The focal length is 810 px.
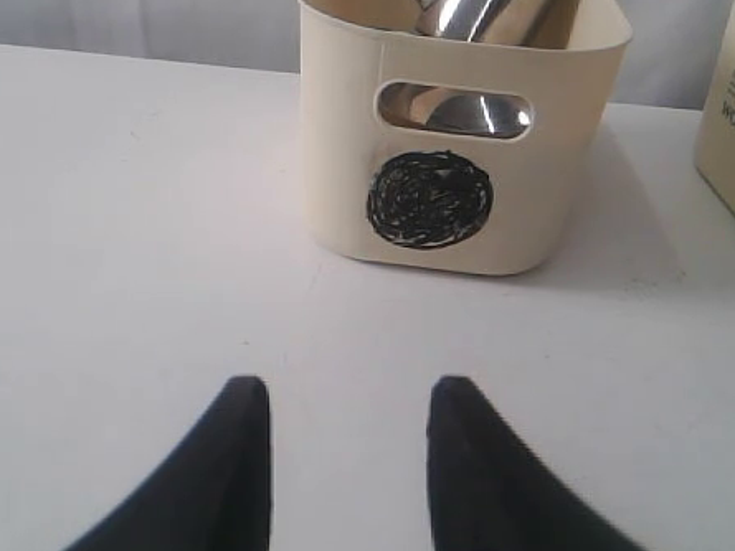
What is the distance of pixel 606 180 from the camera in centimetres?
59.9

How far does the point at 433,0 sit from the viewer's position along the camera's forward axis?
55.5 cm

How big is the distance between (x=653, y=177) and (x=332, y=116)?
0.301 m

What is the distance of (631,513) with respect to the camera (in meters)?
0.350

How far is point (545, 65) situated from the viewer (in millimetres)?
384

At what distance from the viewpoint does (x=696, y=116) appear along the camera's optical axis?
28.23 inches

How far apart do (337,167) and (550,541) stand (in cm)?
36.8

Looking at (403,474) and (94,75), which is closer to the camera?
(403,474)

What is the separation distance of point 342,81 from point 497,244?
13.0 centimetres

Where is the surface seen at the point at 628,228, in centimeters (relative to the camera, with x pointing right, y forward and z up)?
(17.2, 54.5, 3.2)

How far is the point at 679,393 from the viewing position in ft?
1.359

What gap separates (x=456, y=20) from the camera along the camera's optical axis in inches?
21.25

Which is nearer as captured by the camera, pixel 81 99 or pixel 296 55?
pixel 81 99

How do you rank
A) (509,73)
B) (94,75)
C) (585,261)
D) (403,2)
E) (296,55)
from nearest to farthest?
(509,73), (585,261), (403,2), (94,75), (296,55)

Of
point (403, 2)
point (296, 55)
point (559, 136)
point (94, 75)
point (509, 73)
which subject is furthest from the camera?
point (296, 55)

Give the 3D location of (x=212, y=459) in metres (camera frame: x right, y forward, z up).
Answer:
(-0.017, 0.092, -0.020)

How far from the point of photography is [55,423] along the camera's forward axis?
354 millimetres

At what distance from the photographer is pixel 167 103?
63.0 cm

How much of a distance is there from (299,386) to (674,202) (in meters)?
0.332

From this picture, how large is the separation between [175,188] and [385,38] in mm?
207

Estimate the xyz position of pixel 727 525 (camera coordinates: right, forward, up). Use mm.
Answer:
(147, 351, -102)

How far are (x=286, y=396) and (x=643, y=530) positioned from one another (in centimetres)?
16.0

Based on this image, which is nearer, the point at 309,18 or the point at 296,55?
the point at 309,18
